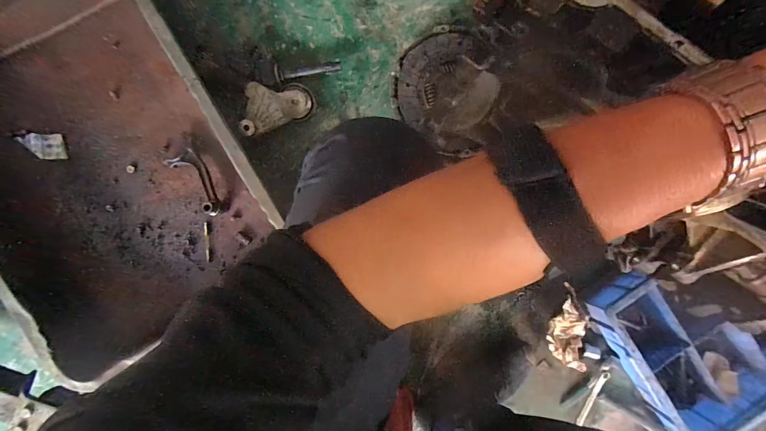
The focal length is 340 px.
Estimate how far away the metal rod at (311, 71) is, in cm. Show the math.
Edges: (275, 74), (341, 69)
True size ≈ 12.3 cm
Size in the image = sqrt((341 - 275)^2 + (74 - 69)^2) = 66 px
Distance from the camera = focal length * true size / size in the image = 340 * 12.3 / 66 = 63.4 cm
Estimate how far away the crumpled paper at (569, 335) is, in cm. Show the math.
Edges: (570, 298), (567, 367)
True size ≈ 13.6 cm
Size in the image = sqrt((570 - 567)^2 + (367 - 298)^2) = 69 px
Distance from the camera = focal length * true size / size in the image = 340 * 13.6 / 69 = 67.0 cm
